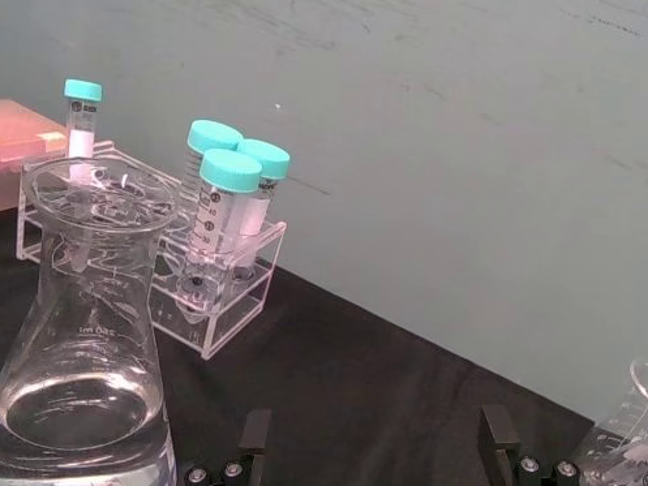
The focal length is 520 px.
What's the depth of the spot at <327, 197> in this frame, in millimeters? 730 millimeters or so.
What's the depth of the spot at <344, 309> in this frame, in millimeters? 419 millimeters or so.
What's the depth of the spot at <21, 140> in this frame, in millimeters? 392 millimeters or so.
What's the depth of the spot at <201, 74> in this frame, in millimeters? 734 millimeters or so.
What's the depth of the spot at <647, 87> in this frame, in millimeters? 548 millimeters or so.
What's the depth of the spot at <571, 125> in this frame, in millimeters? 588 millimeters or so.
